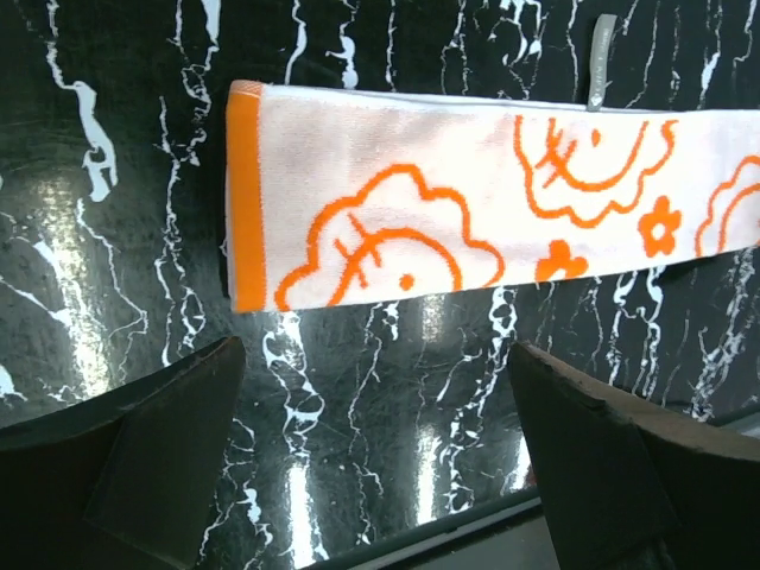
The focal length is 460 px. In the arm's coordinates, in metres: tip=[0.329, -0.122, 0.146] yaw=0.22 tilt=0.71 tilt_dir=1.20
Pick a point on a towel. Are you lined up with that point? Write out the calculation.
Towel: pixel (368, 196)
Spot straight below the gripper: (288, 269)
Offset right in the picture: about 0.049 m
Offset up in the picture: about 0.035 m
Picture right, in the arm's axes = (cos(yaw), sin(yaw)) = (cos(0.22), sin(0.22)) = (0.976, 0.218)
Picture up, in the arm's axes = (-sin(yaw), cos(yaw)) = (-0.218, 0.976)
Move = offset right * picture right + offset up * picture up = 0.049 * (0.976, 0.218) + 0.035 * (-0.218, 0.976) = (0.040, 0.045) m
New position = tip + move = (0.329, -0.122) + (0.040, 0.045) = (0.369, -0.077) m
Length of the move = sqrt(0.040^2 + 0.045^2) = 0.060 m
Lined up (within 0.02 m)? 0.060 >= 0.02, so no
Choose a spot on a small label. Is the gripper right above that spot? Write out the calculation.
Small label: pixel (606, 24)
Spot straight below the gripper: (288, 269)
Offset right in the picture: about 0.224 m
Offset up in the picture: about 0.144 m
Picture right, in the arm's axes = (cos(yaw), sin(yaw)) = (cos(0.22), sin(0.22)) = (0.976, 0.218)
Picture up, in the arm's axes = (-sin(yaw), cos(yaw)) = (-0.218, 0.976)
Move = offset right * picture right + offset up * picture up = 0.224 * (0.976, 0.218) + 0.144 * (-0.218, 0.976) = (0.187, 0.189) m
New position = tip + move = (0.329, -0.122) + (0.187, 0.189) = (0.516, 0.067) m
Length of the move = sqrt(0.187^2 + 0.189^2) = 0.266 m
Lined up (within 0.02 m)? 0.266 >= 0.02, so no
